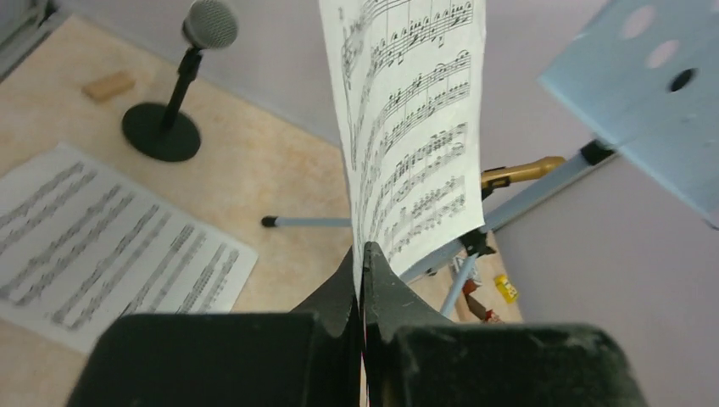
the round-based holder at [162, 131] behind the grey-headed microphone at [209, 24] (depth) - 0.193 metres
real distance the grey-headed microphone at [209, 24] to the round-based holder at [162, 131] - 0.258 metres
the spot at [242, 200] distance to camera - 0.606 metres
3D distance between the spot at [242, 200] and the spot at [177, 171] - 0.106 metres
sensor-to-spot at [55, 185] distance - 0.440 metres
nearer item, the spot at [178, 166] vs the spot at [343, 240] - the spot at [178, 166]
the spot at [177, 171] depth (from camera) - 0.559 metres
true distance the spot at [495, 258] to the spot at [55, 185] - 0.980 metres
